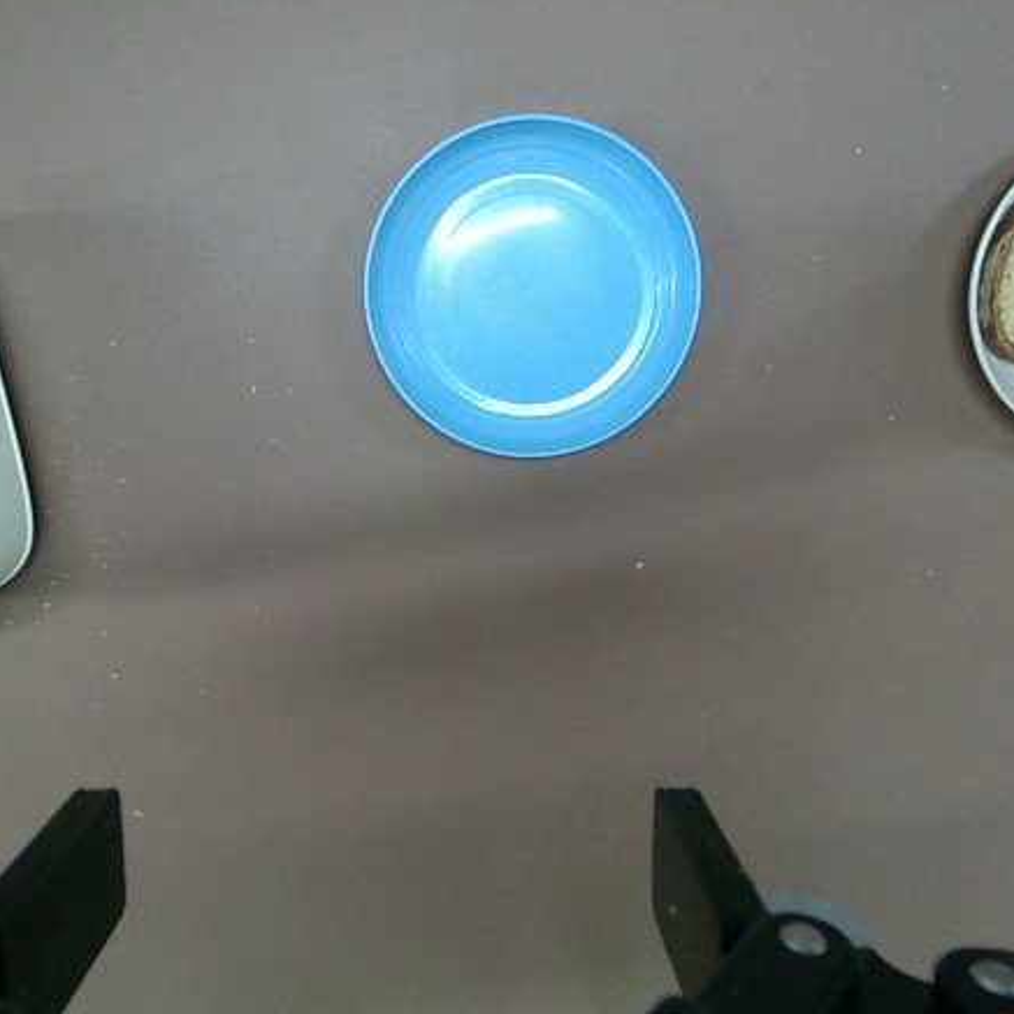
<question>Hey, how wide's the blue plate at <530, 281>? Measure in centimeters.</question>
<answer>19.8 centimeters or so.</answer>
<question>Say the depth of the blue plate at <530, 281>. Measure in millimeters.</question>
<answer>I'd estimate 543 millimeters.</answer>
